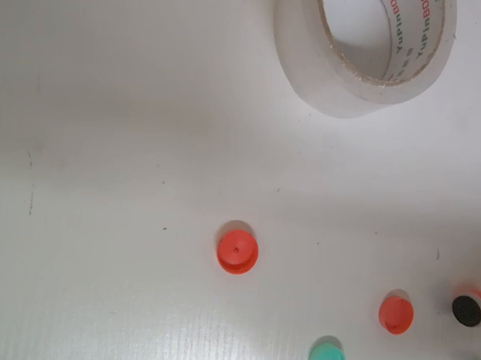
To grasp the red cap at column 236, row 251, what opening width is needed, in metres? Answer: 0.027 m
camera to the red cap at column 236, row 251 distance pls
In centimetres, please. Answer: Roughly 21.4 cm from the viewpoint.
